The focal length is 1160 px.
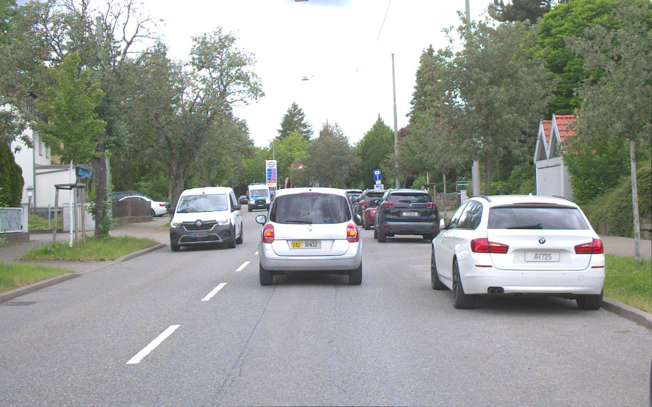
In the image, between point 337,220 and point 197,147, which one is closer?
point 337,220

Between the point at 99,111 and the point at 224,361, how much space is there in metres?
20.1

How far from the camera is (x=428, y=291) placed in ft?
58.4

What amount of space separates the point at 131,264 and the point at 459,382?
62.6ft

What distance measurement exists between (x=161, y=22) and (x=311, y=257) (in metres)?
18.9

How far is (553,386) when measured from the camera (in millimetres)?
9213

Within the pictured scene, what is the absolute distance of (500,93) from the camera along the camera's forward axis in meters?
32.5

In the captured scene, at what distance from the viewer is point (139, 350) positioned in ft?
38.0

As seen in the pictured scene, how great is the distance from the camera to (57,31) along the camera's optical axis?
33.0m

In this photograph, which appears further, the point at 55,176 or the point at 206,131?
the point at 55,176

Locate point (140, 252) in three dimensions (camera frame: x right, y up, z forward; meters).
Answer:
(-4.86, -1.40, 30.74)

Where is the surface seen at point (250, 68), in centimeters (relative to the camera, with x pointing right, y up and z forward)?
(-339, 599, 5366)

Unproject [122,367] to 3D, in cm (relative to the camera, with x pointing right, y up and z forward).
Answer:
(-181, -150, 1044)

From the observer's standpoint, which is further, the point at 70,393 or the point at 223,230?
the point at 223,230

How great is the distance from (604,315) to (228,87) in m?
42.1

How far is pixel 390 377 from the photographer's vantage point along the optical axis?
9.64m

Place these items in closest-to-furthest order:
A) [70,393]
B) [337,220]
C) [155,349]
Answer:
[70,393] < [155,349] < [337,220]

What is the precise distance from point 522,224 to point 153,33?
73.4 feet

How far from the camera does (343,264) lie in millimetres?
17639

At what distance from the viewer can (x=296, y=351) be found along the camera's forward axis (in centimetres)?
1103

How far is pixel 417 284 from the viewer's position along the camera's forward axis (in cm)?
1946

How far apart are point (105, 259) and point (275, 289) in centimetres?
1112

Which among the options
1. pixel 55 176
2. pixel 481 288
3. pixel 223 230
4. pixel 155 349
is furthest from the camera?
pixel 55 176
